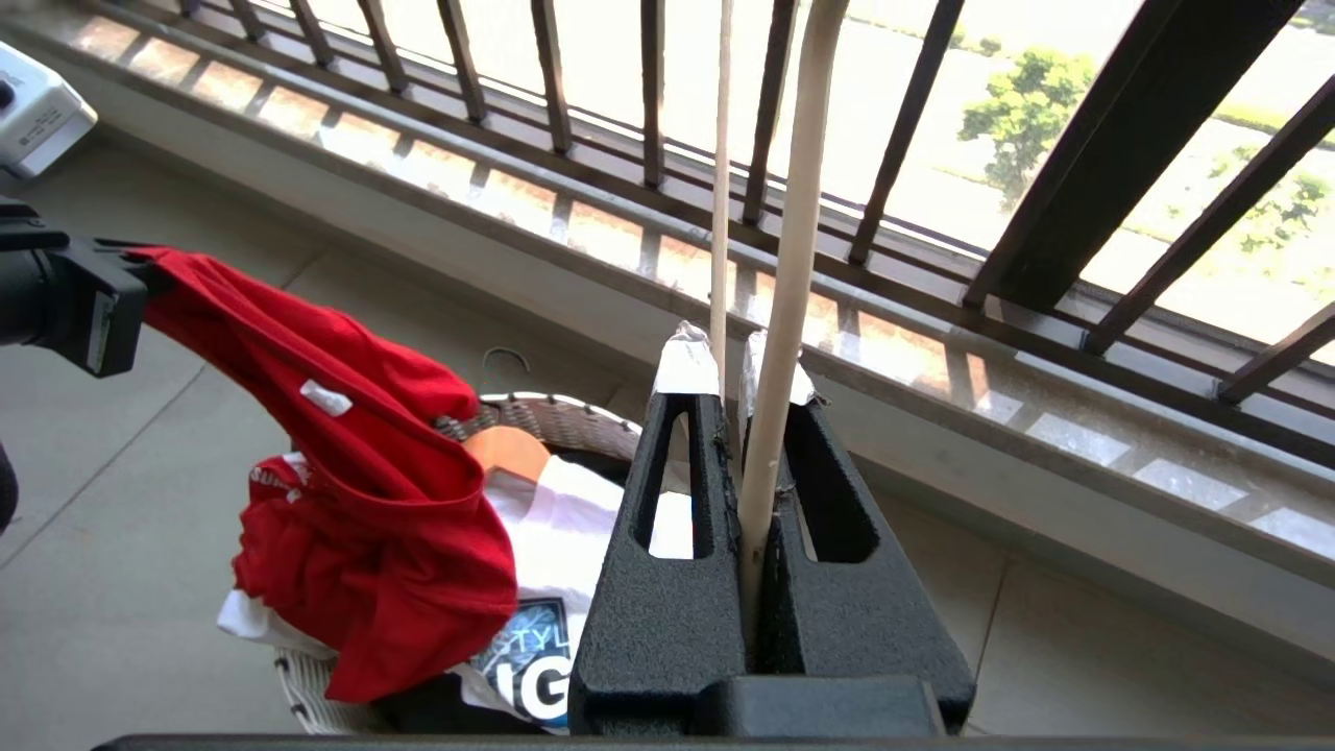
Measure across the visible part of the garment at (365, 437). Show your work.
Physical span ≈ 19.1 cm
Endpoints: (250, 476), (475, 400)
Apparent span = √((475 − 250)² + (476 − 400)²) = 237 px
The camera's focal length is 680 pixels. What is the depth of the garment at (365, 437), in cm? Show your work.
Depth = focal length × physical span / apparent span = 680 × 19.1 / 237 = 54.8 cm
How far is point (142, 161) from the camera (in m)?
1.31
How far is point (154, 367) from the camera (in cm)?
106.7
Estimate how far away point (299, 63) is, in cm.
93.7
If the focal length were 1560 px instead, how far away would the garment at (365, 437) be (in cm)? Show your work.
Depth = focal length × physical span / apparent span = 1560 × 19.1 / 237 = 125.7 cm
